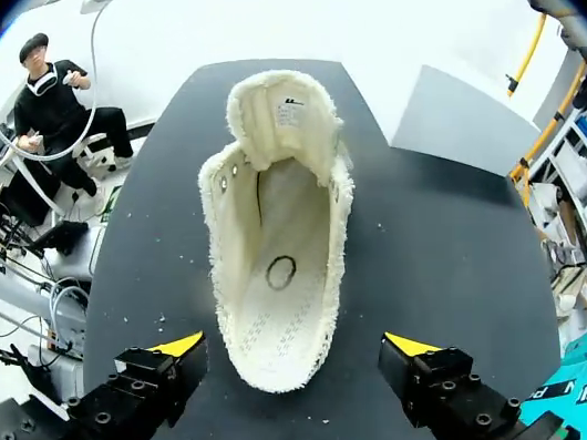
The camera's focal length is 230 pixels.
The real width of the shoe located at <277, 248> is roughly 8.1 centimeters.
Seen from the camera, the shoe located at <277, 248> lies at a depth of 20.1 centimeters.
